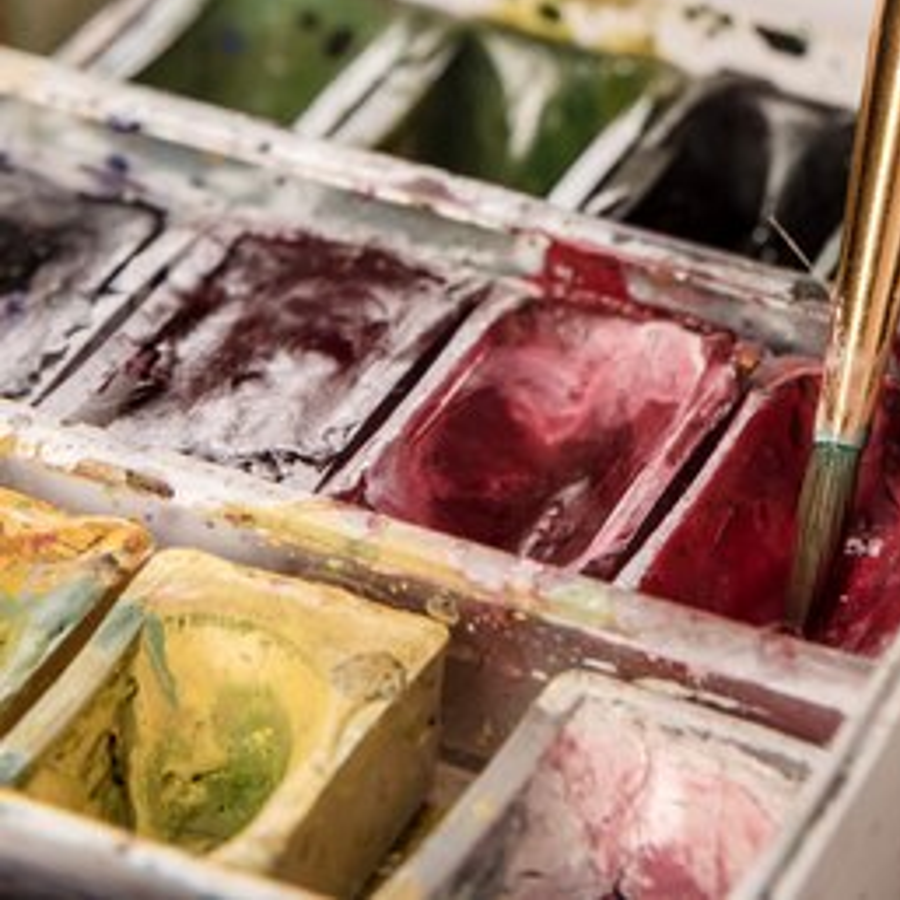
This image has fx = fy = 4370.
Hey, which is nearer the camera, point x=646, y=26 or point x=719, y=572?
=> Point x=719, y=572.
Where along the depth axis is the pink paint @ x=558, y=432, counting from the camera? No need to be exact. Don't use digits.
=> Twenty-two centimetres.
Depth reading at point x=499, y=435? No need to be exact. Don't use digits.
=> Twenty-two centimetres.
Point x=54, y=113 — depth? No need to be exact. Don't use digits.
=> Twenty-four centimetres.
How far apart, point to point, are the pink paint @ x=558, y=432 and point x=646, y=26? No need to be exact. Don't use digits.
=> Three centimetres.
